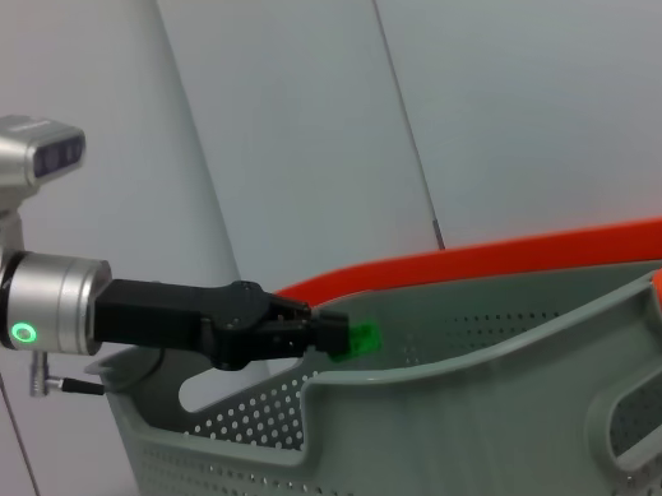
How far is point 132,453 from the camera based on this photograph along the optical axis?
0.491 metres

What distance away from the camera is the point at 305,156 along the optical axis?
2.327 feet

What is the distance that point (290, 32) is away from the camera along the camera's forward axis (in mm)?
668

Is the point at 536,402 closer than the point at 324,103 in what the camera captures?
Yes

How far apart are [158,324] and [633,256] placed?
10.83 inches

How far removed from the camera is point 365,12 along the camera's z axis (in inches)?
22.85

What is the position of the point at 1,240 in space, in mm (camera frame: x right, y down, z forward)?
(-181, -4, 433)

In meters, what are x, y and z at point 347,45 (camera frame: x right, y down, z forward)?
(0.013, -0.161, 0.609)

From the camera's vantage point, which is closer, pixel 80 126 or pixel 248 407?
pixel 248 407

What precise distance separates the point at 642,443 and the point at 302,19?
17.98 inches

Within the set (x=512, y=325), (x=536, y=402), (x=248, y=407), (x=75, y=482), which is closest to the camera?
(x=536, y=402)

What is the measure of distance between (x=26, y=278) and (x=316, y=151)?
0.319 meters

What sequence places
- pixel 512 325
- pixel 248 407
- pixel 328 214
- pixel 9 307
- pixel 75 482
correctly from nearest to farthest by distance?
pixel 9 307, pixel 512 325, pixel 248 407, pixel 328 214, pixel 75 482

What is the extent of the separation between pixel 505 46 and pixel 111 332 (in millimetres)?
295

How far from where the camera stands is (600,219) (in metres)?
0.466

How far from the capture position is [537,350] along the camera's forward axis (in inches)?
10.80

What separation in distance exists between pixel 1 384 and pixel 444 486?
65.8 cm

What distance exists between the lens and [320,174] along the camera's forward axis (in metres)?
0.698

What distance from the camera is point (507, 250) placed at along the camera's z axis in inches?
20.69

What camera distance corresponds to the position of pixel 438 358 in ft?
1.944

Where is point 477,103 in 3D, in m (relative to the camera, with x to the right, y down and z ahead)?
(0.099, -0.097, 0.518)

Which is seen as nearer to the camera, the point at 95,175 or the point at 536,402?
the point at 536,402

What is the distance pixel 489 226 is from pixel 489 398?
29.0 centimetres
